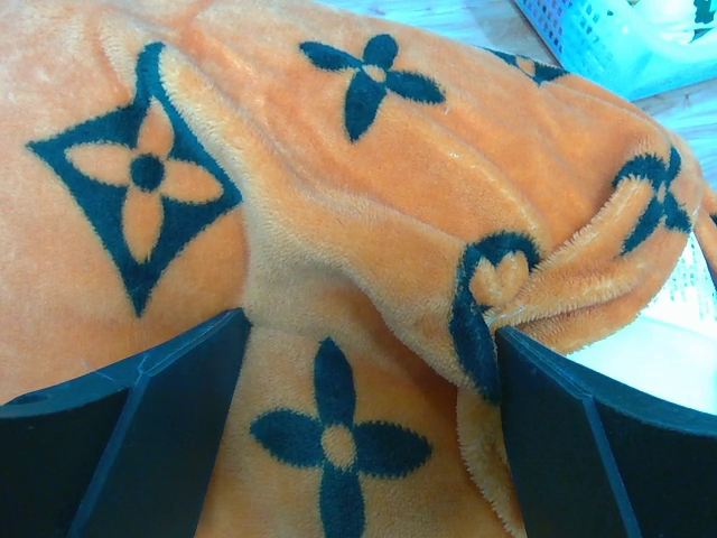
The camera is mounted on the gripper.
Is it false that the basket at (601, 42) sits left of the photo's centre?

Yes.

If I add a logo on one half, which half keeps it off the part of the basket at (601, 42), right or left?

Left.

